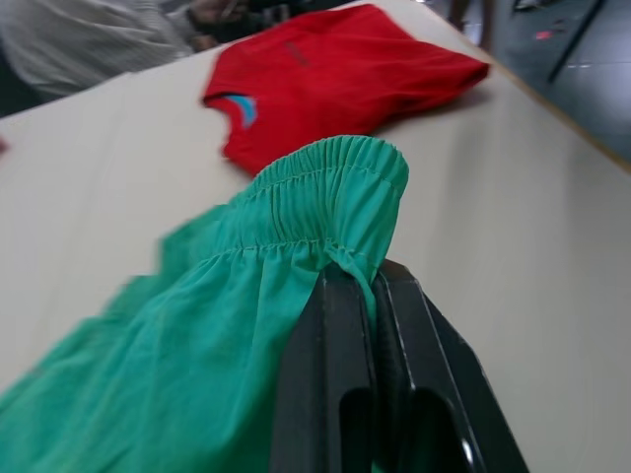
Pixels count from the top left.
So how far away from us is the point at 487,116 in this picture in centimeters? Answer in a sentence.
In camera coordinates, the point at 487,116 has a depth of 31.9 centimetres.
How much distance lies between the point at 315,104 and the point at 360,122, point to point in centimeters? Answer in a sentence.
The estimated distance from the point at 360,122 to the point at 315,104 is 5.4 centimetres.
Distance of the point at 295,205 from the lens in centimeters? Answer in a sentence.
From the lens, the point at 295,205 is about 11.3 centimetres away.
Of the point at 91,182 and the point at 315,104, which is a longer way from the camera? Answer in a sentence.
Of the point at 91,182 and the point at 315,104, the more distant from the viewpoint is the point at 91,182.
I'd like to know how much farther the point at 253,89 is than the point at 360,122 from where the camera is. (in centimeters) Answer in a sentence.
The extra depth of the point at 253,89 over the point at 360,122 is 11.7 centimetres.
